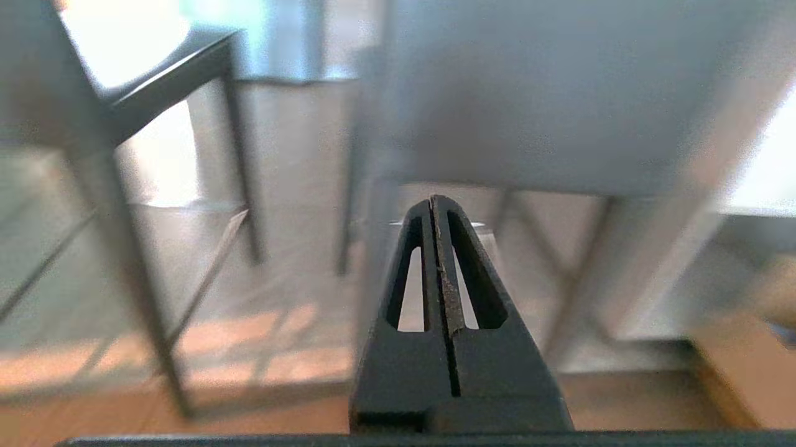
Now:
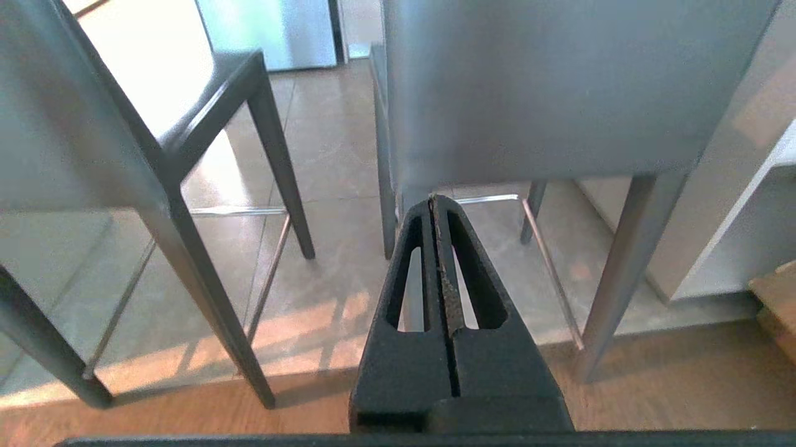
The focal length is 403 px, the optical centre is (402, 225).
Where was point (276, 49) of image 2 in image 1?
[254, 54]
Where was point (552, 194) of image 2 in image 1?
[511, 231]
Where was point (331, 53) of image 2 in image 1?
[309, 68]
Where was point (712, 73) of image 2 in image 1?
[684, 104]
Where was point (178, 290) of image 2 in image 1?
[101, 280]
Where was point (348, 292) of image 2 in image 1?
[293, 303]
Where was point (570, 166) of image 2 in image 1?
[545, 178]
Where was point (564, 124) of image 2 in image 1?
[545, 131]
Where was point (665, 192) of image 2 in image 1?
[629, 220]
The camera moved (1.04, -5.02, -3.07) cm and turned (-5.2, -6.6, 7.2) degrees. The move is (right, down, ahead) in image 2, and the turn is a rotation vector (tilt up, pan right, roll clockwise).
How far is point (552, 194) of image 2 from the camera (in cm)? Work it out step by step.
Match in image 1: (511, 231)
Lens distortion: small
Corrected for the turn = (511, 231) rotated by (5.2, 6.6, -7.2) degrees = (561, 177)
Parallax in y = 177 - 194 = -17 px
Pixels from centre = 177 - 225 = -48 px
Depth = (focal length × move down - pixels from centre × move ahead) / parallax = (403 × (-5.02) - (-48) × (-3.07)) / (-17) = (-2023.06 - 147.36) / (-17) = -2170.42 / (-17) = 127.7 cm
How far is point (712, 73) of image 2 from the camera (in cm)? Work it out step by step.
Match in image 1: (684, 104)
Lens distortion: small
Corrected for the turn = (684, 104) rotated by (5.2, 6.6, -7.2) degrees = (750, 6)
Parallax in y = 6 - 73 = -67 px
Pixels from centre = 6 - 225 = -219 px
Depth = (focal length × move down - pixels from centre × move ahead) / parallax = (403 × (-5.02) - (-219) × (-3.07)) / (-67) = (-2023.06 - 672.33) / (-67) = -2695.39 / (-67) = 40.2 cm
